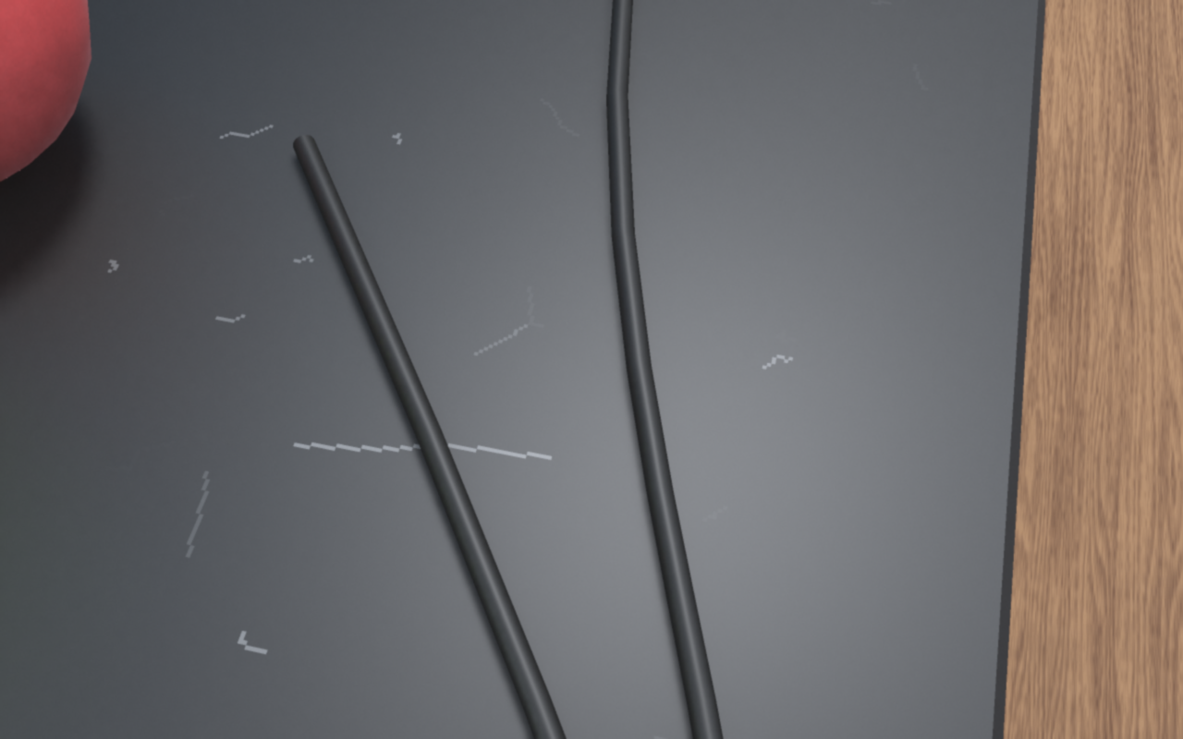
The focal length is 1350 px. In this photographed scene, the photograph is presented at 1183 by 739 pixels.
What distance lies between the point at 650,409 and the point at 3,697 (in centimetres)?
10.3

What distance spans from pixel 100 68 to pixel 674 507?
0.14 m

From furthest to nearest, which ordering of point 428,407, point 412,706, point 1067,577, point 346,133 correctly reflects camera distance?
point 1067,577 → point 346,133 → point 428,407 → point 412,706

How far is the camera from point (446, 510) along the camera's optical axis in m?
0.20

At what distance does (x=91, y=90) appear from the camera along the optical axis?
0.837ft

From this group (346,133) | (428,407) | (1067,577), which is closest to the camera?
(428,407)

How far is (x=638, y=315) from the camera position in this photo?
8.72 inches

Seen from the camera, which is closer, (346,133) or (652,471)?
(652,471)

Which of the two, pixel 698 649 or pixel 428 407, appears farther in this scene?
pixel 428 407

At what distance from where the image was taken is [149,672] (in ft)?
0.63

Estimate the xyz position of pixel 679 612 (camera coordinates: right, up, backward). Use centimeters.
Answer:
(1.3, -3.5, -19.3)

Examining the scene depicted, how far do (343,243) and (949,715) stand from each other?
0.12m

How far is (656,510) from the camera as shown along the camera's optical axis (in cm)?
20.2

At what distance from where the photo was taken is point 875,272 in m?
0.23

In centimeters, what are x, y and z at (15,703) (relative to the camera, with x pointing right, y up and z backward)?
(-8.1, -4.7, -18.9)

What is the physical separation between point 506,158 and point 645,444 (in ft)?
0.22

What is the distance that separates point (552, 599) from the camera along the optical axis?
0.650 ft

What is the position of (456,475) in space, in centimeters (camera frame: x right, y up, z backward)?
(-2.1, -1.6, -20.5)

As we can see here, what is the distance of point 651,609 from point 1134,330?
0.99 m

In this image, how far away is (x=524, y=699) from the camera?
0.611 ft

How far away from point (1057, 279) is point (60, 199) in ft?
3.27

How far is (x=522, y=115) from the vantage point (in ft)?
0.83
